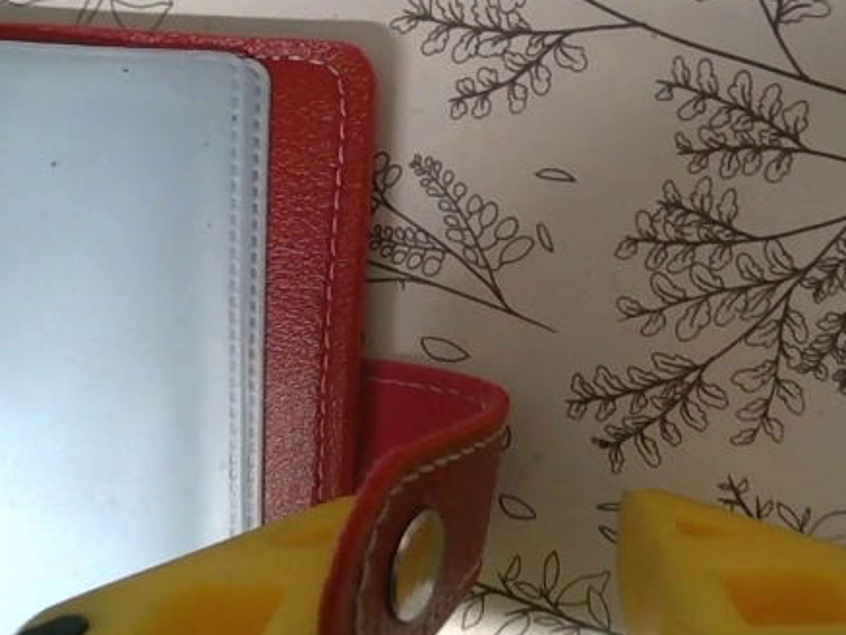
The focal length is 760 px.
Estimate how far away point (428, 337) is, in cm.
10.1
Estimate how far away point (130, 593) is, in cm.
6.8
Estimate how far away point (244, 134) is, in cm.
9.9
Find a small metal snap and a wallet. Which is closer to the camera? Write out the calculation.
Small metal snap: pixel (419, 554), depth ≈ 7.7 cm
Wallet: pixel (122, 376), depth ≈ 10.5 cm
Compare the depths: 7.7 < 10.5
Closer to the camera: small metal snap
